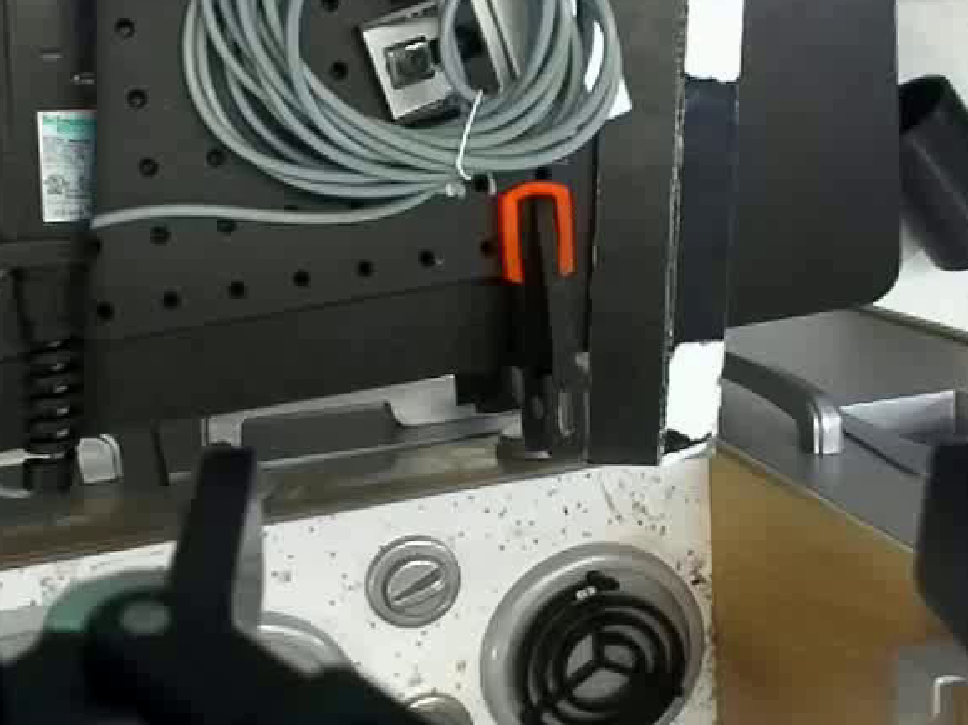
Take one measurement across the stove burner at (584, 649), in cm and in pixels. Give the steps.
Real size ≈ 12.9 cm
Opposite edges: (483, 661), (703, 637)
Apparent size = √((703 - 483)² + (661 - 637)²) = 221 px
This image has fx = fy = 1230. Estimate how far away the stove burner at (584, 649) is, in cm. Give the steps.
Distance from the camera = focal length · real size / apparent size = 1230 · 12.9 / 221 = 71.8 cm
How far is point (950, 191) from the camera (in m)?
1.26
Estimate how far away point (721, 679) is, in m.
0.71
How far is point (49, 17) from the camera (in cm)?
41.6
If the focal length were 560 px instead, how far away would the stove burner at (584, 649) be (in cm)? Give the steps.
Distance from the camera = focal length · real size / apparent size = 560 · 12.9 / 221 = 32.7 cm
